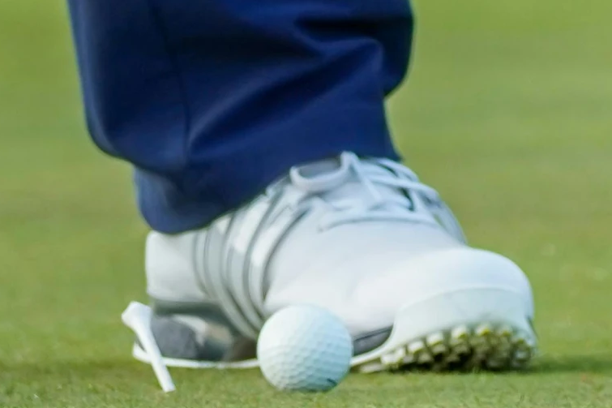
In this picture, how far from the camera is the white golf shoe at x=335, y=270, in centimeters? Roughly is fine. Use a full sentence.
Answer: The distance from the camera to the white golf shoe at x=335, y=270 is 252 centimeters.
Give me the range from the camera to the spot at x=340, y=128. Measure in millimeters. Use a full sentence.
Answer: The camera sees the spot at x=340, y=128 at a depth of 2618 millimeters.
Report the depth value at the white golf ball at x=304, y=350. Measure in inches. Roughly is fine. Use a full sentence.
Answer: In camera coordinates, the white golf ball at x=304, y=350 has a depth of 95 inches.
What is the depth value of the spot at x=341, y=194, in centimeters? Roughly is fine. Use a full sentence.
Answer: The depth of the spot at x=341, y=194 is 258 centimeters.
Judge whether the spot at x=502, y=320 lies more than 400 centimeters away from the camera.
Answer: no
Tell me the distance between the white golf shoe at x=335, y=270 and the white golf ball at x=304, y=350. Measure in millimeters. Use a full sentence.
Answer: In the real scene, the white golf shoe at x=335, y=270 and the white golf ball at x=304, y=350 are separated by 104 millimeters, point to point.
